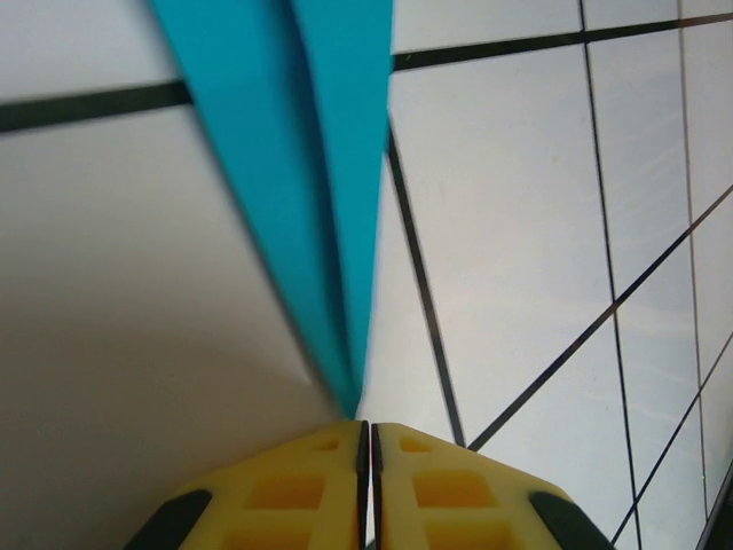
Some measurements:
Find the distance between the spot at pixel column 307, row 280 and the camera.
86 millimeters.
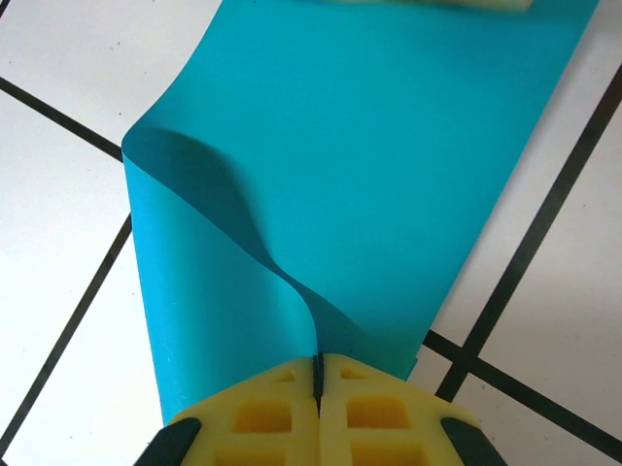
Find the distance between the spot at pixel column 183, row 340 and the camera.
102 millimeters.
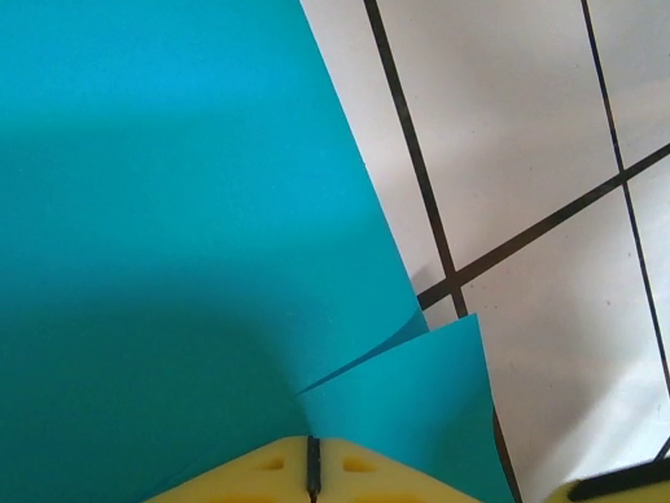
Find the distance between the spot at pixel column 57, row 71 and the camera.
74 millimeters.
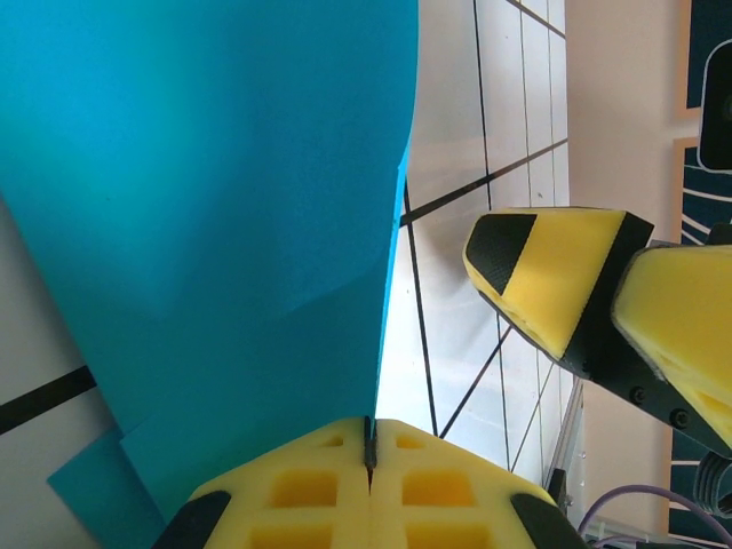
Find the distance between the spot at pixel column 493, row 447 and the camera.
272 millimeters.
